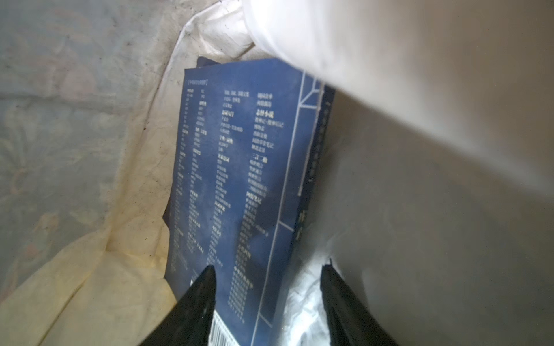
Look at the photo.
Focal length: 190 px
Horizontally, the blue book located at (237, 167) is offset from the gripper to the left.
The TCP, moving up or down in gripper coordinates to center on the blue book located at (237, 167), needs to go 38 millimetres up.
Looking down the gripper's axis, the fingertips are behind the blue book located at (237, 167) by 37 millimetres.
